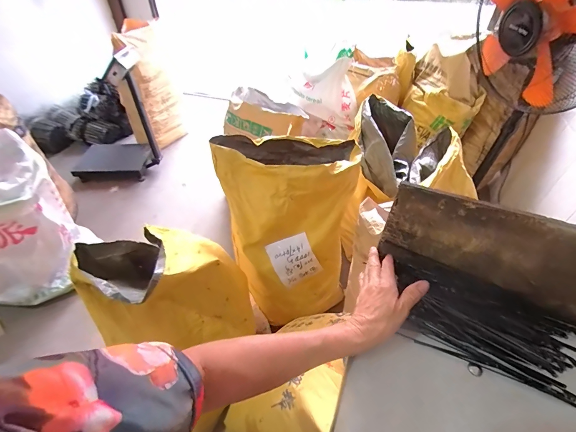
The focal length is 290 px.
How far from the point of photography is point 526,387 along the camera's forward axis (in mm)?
353

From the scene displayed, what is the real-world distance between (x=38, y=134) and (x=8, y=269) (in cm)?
135.0

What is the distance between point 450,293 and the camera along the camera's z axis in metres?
0.419

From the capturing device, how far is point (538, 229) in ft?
1.139

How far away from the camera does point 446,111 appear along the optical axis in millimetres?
1375

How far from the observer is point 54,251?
117.6 centimetres

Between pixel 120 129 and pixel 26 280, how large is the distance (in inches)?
51.30

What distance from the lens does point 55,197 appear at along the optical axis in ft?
4.019

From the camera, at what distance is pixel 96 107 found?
2012 millimetres

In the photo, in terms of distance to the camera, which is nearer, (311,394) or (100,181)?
(311,394)

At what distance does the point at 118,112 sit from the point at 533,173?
2467 millimetres

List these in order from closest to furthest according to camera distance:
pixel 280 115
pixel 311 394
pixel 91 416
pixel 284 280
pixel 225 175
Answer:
pixel 91 416 → pixel 311 394 → pixel 225 175 → pixel 284 280 → pixel 280 115

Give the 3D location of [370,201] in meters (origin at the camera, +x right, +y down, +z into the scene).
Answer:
(0.227, -0.040, 0.809)

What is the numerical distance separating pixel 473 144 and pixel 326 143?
1103 mm

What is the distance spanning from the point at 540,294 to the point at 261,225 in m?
0.605

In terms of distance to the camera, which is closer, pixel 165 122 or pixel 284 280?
pixel 284 280

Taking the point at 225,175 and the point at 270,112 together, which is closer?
the point at 225,175

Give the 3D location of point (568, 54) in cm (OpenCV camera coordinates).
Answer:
(78.3, -45.2, 82.1)

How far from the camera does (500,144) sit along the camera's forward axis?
3.742ft

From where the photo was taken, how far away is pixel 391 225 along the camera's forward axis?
1.413ft

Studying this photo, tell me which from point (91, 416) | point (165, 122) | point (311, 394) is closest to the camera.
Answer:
point (91, 416)

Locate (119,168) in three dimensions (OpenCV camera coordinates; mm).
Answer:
(-1061, -301, 1857)

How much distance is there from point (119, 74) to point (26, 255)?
3.053ft
